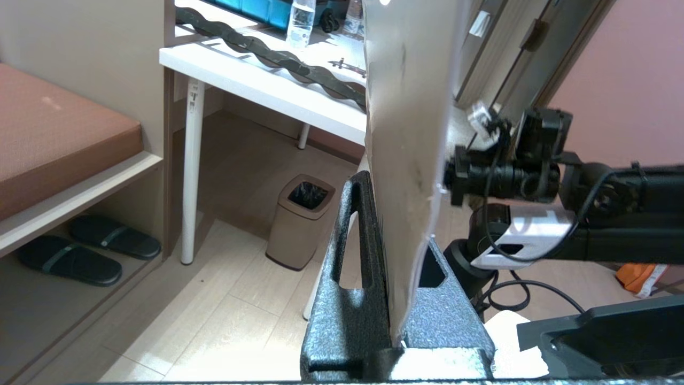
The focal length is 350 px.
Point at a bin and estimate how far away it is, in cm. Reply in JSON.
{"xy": [298, 221], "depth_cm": 117.8}
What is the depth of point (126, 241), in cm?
105.8
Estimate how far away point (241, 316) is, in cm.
109.9
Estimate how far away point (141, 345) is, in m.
0.943
